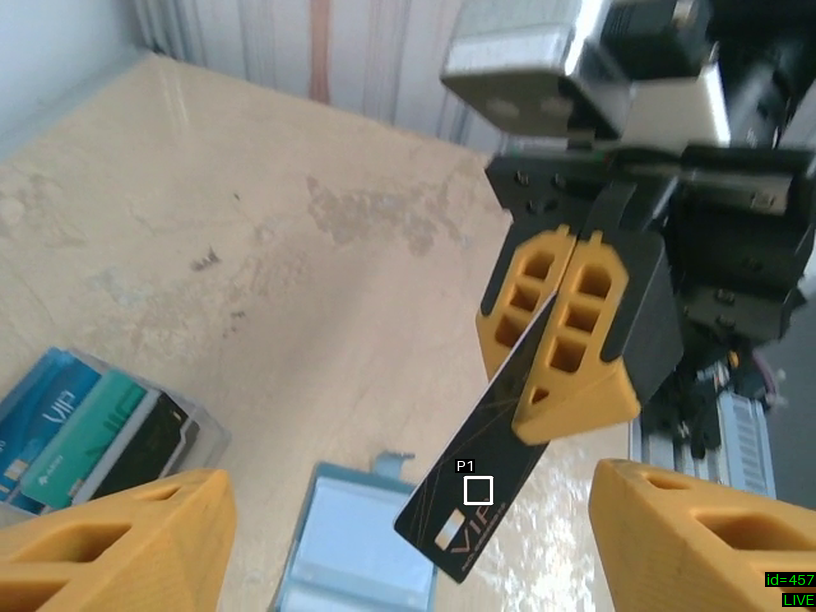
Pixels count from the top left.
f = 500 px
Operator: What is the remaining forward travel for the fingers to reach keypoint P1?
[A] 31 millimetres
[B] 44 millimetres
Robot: B
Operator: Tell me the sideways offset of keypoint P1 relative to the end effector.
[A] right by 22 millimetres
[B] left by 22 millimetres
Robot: A
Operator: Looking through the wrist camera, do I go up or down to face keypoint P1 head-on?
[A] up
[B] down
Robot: B
